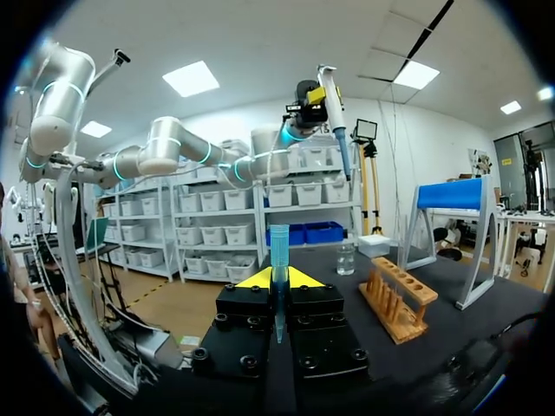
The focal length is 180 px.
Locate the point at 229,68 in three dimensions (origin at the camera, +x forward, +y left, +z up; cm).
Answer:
(171.6, 62.4, 160.8)

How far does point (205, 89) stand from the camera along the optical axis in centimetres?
202.1

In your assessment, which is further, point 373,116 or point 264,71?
point 373,116

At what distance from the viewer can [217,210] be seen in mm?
2127

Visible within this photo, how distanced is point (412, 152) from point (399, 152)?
0.30 m

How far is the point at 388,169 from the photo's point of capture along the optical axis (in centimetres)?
242.8

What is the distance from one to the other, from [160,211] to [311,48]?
106.78 inches

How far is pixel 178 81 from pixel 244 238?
217.2cm

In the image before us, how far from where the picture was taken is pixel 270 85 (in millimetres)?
2179

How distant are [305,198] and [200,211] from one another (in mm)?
1326

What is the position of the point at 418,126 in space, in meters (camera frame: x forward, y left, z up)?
(2.405, -2.478, 1.357)

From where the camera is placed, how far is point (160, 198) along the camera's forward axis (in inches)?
82.26

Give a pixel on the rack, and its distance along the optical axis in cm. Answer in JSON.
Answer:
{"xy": [398, 299], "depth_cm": 22.9}

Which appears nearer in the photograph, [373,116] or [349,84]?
[349,84]

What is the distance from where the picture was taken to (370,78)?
1.90 metres

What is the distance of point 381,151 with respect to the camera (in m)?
2.44

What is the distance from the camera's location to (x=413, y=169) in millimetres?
2412

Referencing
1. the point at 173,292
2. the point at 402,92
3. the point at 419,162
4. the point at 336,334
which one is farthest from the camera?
the point at 419,162
